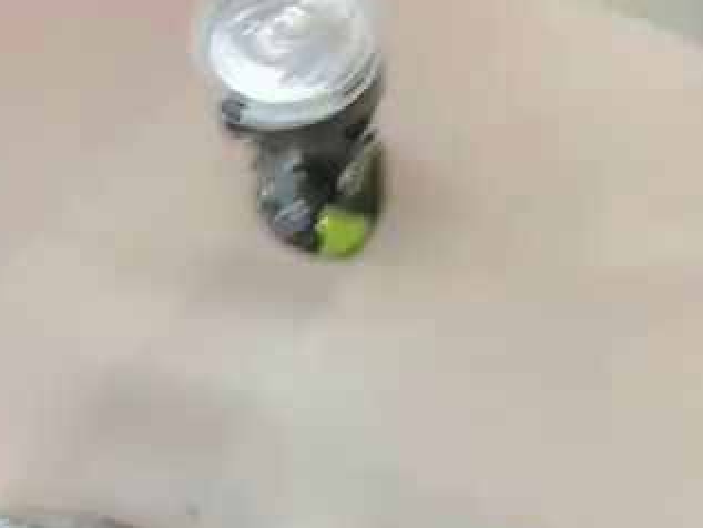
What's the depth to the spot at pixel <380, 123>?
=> It's about 0.362 metres away.
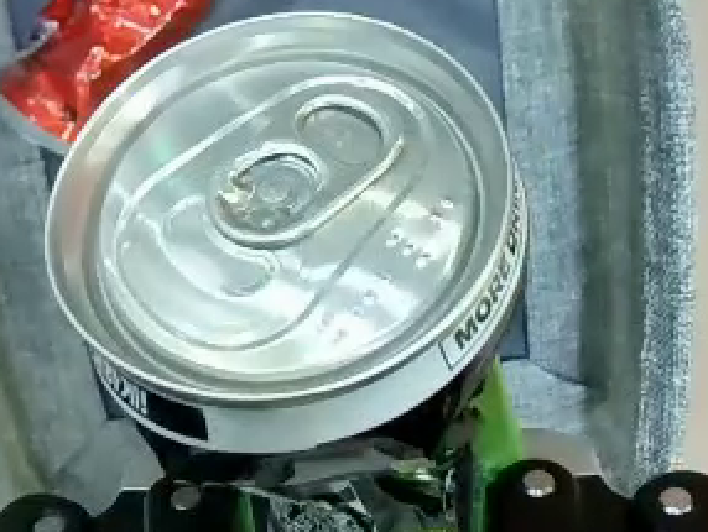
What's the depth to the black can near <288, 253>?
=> It's about 0.104 metres away.
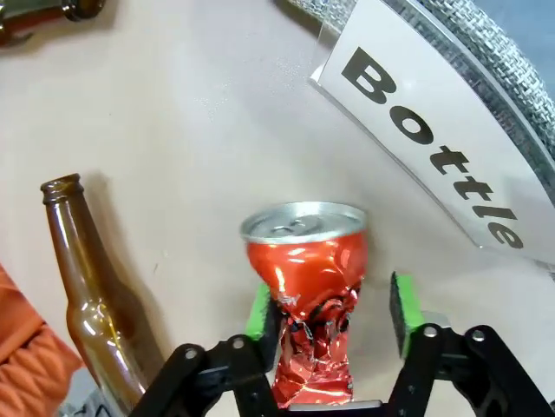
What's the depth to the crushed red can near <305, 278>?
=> It's about 0.109 metres away.
